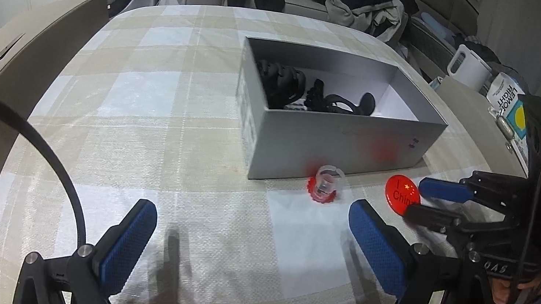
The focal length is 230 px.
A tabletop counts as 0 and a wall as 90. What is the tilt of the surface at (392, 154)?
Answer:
90°.
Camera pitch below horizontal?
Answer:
48°.
